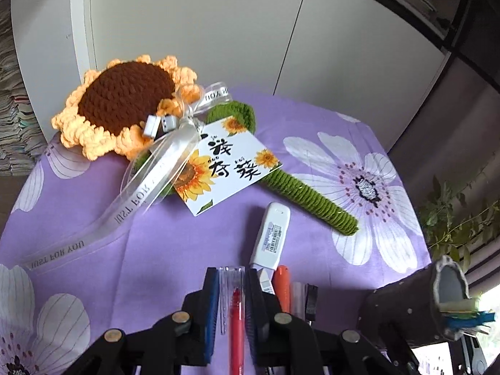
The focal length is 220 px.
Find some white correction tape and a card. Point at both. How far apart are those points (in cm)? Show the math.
White correction tape: at (270, 236), depth ≈ 19.5 cm
Card: at (230, 167), depth ≈ 21.3 cm
Difference across the image ≈ 7.5 cm
Depth difference = 21.3 - 19.5 = 1.8 cm
Total distance = sqrt(difference across the image^2 + depth difference^2) = sqrt(7.5^2 + 1.8^2) = 7.7 cm
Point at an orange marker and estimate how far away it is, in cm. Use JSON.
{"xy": [282, 289], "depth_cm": 17.7}
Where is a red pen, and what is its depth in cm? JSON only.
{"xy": [235, 359], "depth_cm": 11.9}
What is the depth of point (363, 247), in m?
0.226
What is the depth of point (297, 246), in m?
0.213
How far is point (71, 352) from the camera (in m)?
0.123
